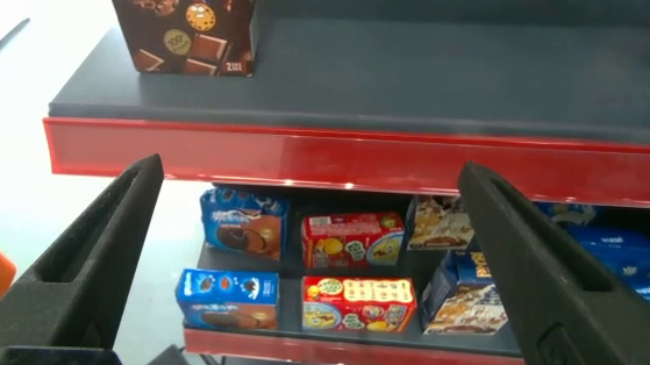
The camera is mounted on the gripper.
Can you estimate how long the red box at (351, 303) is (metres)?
0.144
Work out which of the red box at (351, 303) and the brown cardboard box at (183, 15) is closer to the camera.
brown cardboard box
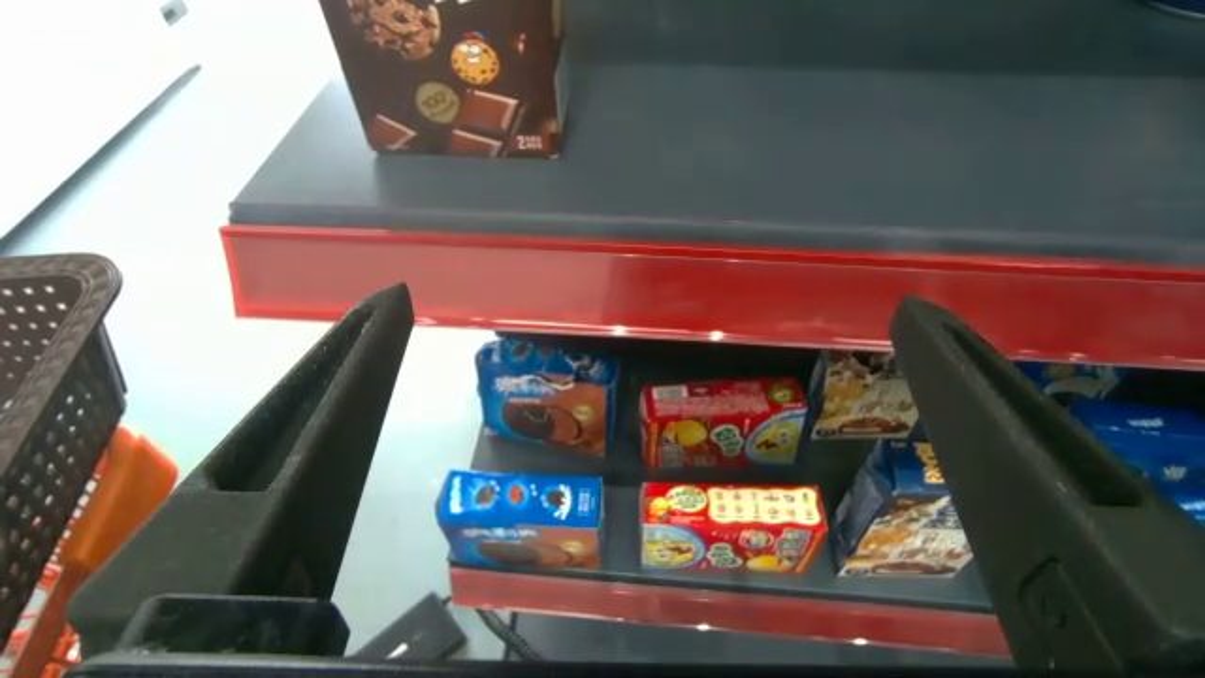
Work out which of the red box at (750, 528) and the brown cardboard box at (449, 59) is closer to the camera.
brown cardboard box
